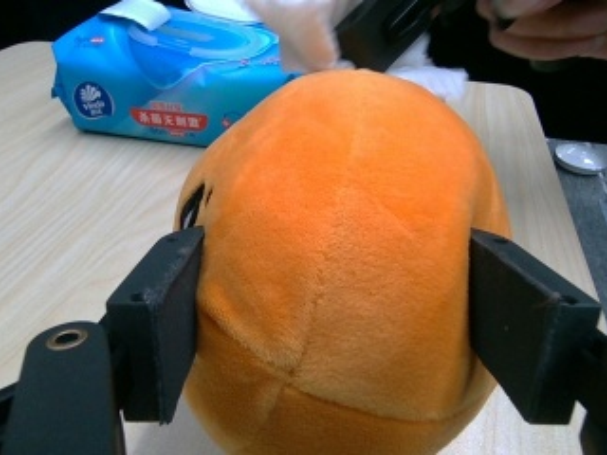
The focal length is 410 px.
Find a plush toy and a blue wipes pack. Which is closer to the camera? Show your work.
Plush toy: pixel (340, 192), depth ≈ 7.5 cm
Blue wipes pack: pixel (167, 71), depth ≈ 28.2 cm
Depths: 7.5 < 28.2
Closer: plush toy
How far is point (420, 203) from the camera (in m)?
0.078
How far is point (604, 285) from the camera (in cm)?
104.5
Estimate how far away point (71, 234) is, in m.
0.244
